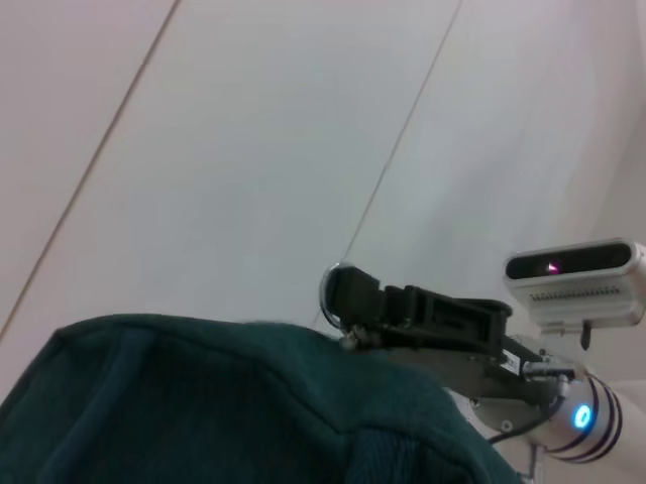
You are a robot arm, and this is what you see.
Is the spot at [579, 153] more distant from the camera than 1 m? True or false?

True.

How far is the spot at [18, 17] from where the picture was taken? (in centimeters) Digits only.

40.2

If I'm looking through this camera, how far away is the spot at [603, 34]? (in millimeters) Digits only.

1325

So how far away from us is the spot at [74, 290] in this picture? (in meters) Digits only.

0.487

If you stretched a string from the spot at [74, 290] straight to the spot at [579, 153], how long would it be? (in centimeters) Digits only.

126.3

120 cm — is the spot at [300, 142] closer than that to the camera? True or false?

True.

